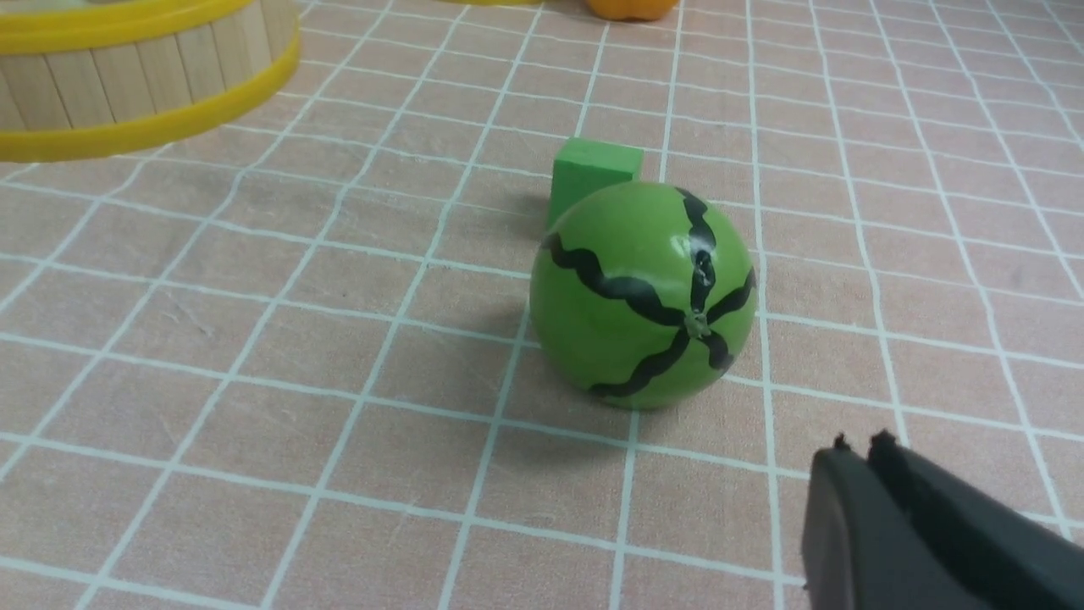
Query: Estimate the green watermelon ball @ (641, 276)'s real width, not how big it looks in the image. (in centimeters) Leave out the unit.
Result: 7
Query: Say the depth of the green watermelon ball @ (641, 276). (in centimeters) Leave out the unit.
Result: 23
